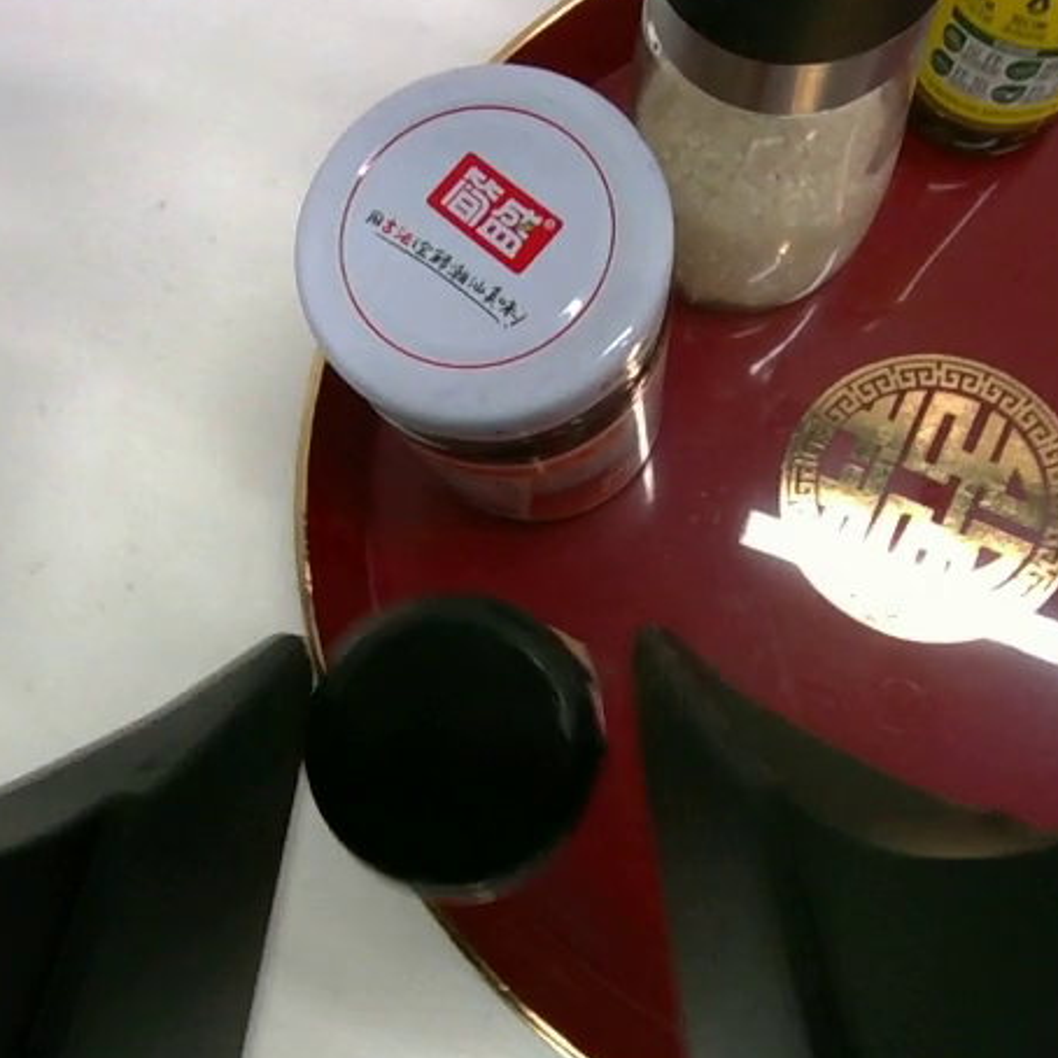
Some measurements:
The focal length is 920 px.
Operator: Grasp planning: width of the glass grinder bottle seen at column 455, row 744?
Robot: 40 mm
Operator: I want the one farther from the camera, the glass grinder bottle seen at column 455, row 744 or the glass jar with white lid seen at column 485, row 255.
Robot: the glass jar with white lid
